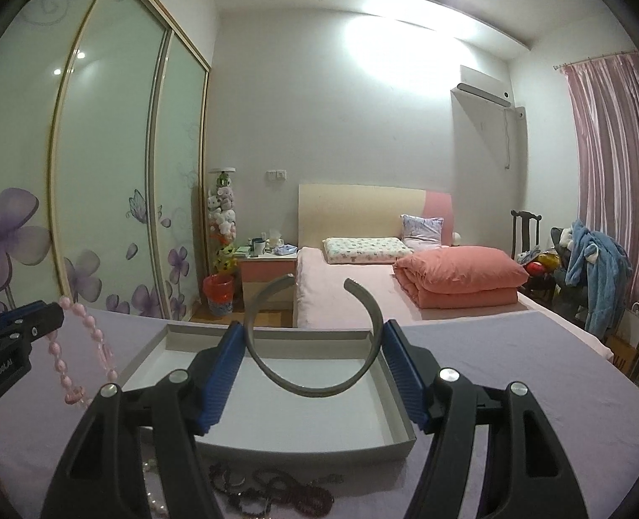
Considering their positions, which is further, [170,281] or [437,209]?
[437,209]

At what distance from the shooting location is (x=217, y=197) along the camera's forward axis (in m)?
1.960

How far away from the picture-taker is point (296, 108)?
2.008 metres

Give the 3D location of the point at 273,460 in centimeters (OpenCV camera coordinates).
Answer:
(-3.8, 17.0, 16.7)

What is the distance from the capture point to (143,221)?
1258 mm

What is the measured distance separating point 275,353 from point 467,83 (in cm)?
288.4

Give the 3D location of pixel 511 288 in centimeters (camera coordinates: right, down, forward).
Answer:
(105.1, 15.5, 111.5)

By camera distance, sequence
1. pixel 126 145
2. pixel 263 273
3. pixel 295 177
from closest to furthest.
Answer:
1. pixel 126 145
2. pixel 263 273
3. pixel 295 177

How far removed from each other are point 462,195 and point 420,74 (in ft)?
4.327

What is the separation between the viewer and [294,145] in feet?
6.861

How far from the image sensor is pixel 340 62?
191.4cm

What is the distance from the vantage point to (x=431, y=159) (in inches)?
85.60

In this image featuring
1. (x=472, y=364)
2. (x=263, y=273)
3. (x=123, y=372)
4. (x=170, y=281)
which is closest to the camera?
(x=123, y=372)

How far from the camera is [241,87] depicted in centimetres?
191.9

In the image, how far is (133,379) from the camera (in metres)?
0.241

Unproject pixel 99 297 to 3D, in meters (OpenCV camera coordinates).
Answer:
(-1.011, 0.172, 0.852)

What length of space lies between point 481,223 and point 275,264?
7.045 feet

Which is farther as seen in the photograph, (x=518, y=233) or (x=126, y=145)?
(x=518, y=233)

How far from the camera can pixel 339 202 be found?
7.120 ft

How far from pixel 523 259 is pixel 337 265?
1722 mm

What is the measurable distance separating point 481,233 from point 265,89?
2.593 m

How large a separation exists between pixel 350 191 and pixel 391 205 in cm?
38.5
